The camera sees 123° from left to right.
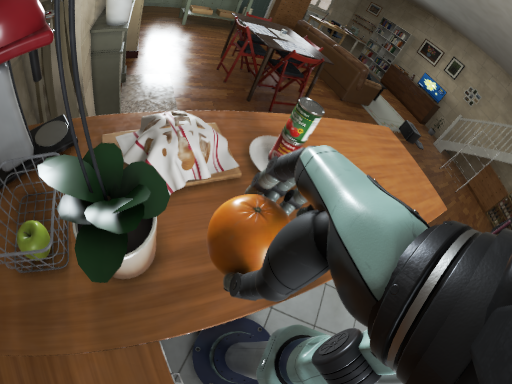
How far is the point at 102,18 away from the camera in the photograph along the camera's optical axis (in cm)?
103.2

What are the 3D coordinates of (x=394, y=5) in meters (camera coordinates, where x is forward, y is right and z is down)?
(5.207, 4.587, -6.177)

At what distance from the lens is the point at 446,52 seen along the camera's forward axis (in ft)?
14.262

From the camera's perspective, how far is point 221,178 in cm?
61.5

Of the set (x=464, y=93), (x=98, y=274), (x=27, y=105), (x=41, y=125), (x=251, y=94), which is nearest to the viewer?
(x=98, y=274)

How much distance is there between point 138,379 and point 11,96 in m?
0.615

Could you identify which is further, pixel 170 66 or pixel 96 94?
pixel 170 66

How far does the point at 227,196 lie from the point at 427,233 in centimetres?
55.4

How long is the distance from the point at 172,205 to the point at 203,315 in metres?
0.258

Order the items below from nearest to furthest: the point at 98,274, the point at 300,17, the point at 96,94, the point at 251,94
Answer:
the point at 98,274 < the point at 96,94 < the point at 251,94 < the point at 300,17

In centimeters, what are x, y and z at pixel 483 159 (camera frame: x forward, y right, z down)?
(412.9, 590.6, -84.4)

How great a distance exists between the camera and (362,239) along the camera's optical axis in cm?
7.5

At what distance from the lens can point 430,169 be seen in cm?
366.6

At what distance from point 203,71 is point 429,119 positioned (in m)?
6.299

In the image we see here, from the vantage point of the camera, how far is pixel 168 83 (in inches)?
92.68

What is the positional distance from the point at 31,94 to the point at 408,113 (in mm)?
7308

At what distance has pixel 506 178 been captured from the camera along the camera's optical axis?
3.575 meters

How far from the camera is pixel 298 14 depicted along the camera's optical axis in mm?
6028

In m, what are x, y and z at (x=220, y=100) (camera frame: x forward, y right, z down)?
(2.459, -0.389, -1.003)

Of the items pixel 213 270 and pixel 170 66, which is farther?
pixel 170 66

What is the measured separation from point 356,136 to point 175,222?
935 mm

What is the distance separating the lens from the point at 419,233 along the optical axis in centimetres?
6.9

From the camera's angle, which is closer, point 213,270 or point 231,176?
point 213,270
